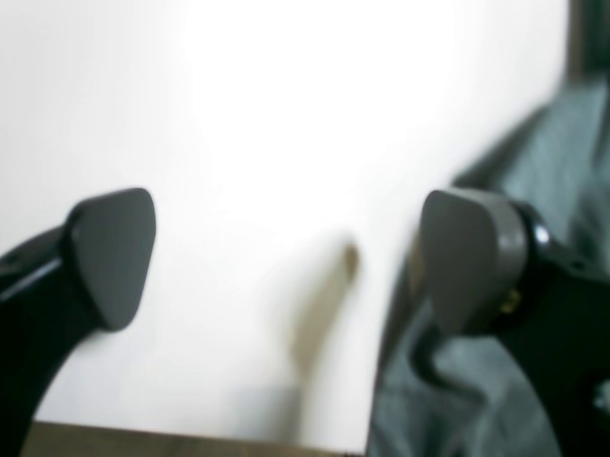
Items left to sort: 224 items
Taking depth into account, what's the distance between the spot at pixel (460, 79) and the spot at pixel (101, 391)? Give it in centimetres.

17.5 centimetres or so.

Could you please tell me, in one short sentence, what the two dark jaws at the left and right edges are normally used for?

They are normally used for gripping and picking up objects.

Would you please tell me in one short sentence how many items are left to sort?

There are 224 items left to sort.

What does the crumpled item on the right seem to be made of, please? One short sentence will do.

It seems to be made of fabric.

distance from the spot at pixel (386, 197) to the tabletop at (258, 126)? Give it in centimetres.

I get 5.6 centimetres.

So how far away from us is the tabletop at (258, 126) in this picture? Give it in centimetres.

11.8 centimetres from the camera.

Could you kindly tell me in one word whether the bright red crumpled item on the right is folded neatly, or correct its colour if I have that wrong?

Grey-green

